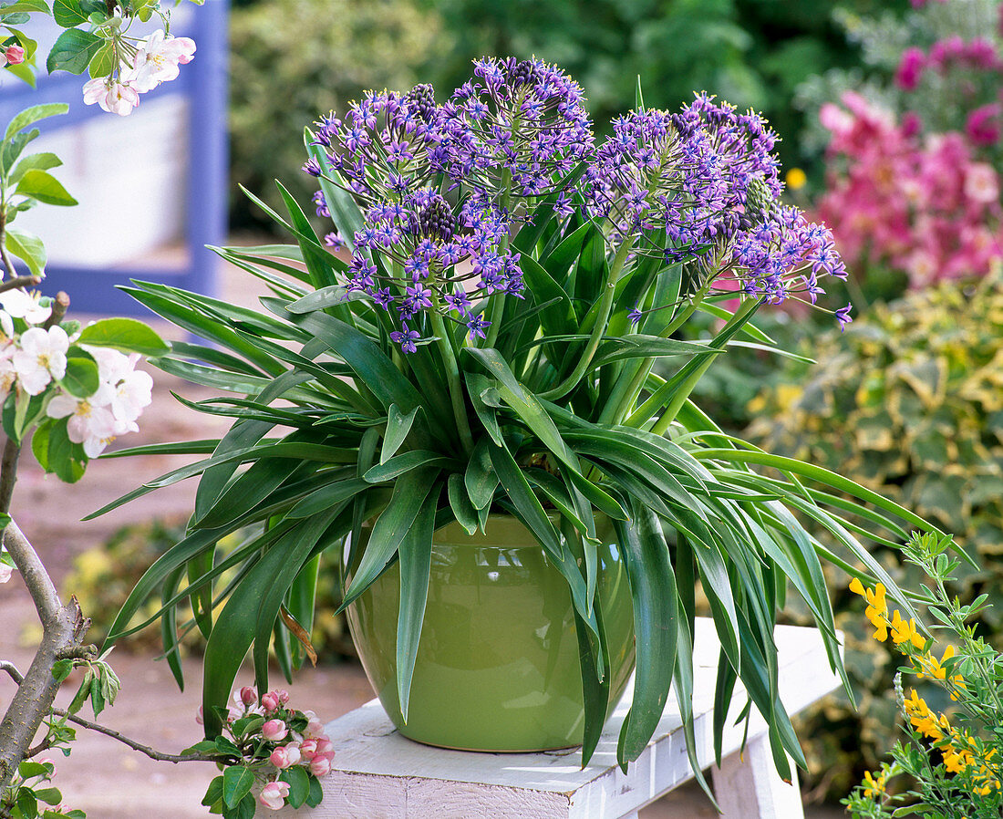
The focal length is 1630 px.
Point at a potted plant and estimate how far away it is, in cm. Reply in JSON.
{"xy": [504, 415], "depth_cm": 124.6}
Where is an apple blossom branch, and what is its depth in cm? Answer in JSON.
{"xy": [134, 744], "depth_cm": 119.8}
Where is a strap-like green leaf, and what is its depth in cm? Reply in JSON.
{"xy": [648, 628], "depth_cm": 118.7}
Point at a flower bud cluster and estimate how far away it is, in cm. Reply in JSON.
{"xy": [278, 741], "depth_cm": 123.2}
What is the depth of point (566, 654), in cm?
124.9
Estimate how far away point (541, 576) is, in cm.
123.4
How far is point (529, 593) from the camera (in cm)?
123.4
